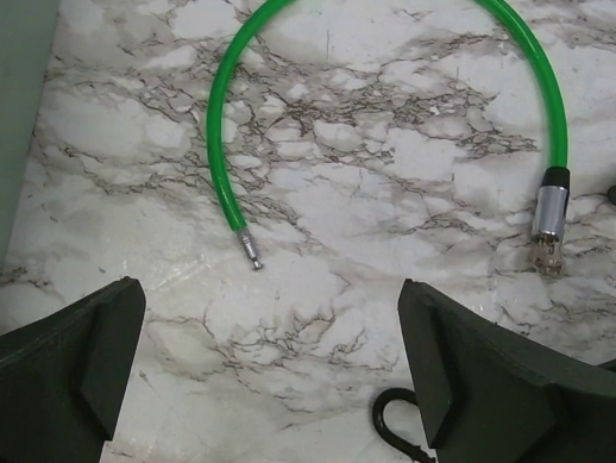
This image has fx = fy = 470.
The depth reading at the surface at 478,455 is 3.6 inches.
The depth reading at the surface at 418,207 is 14.5 inches.
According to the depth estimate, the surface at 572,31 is 16.1 inches from the camera.
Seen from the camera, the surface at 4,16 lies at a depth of 11.0 inches.
